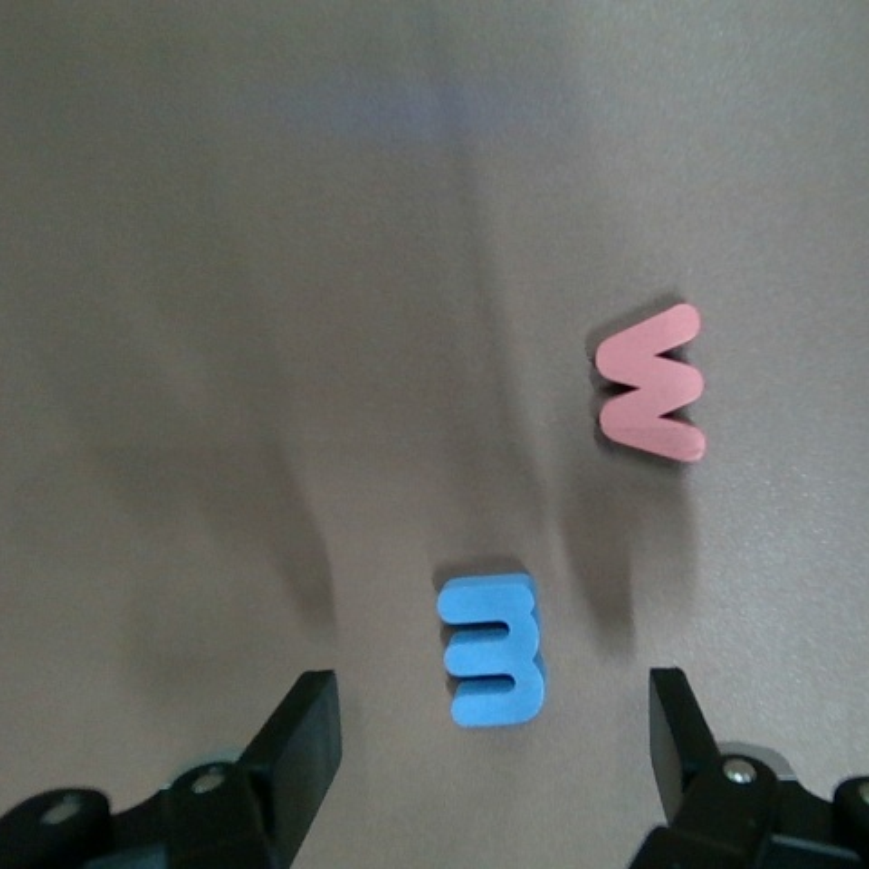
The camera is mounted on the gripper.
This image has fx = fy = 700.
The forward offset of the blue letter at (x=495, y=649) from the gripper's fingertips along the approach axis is 11 mm.
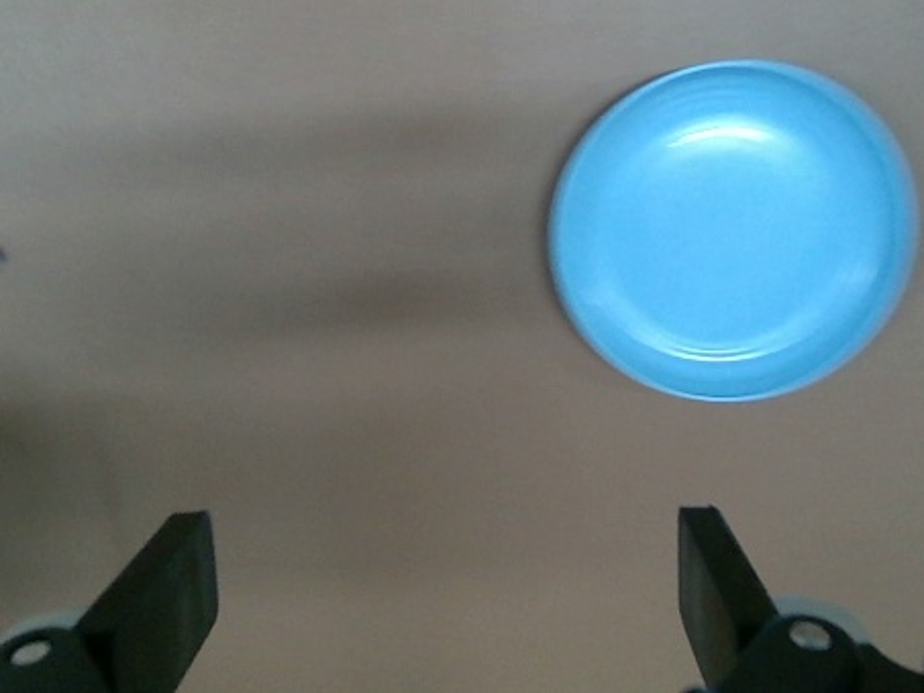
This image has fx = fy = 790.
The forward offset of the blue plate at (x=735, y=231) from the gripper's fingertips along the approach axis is 300 mm.
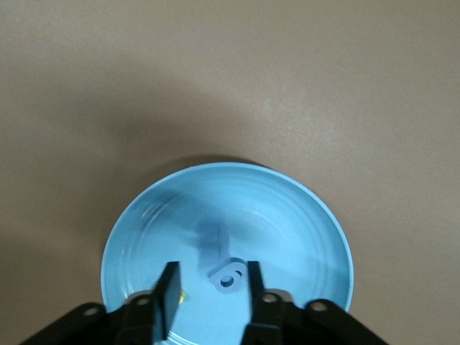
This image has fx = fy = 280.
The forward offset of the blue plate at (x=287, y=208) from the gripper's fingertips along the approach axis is 60 mm.
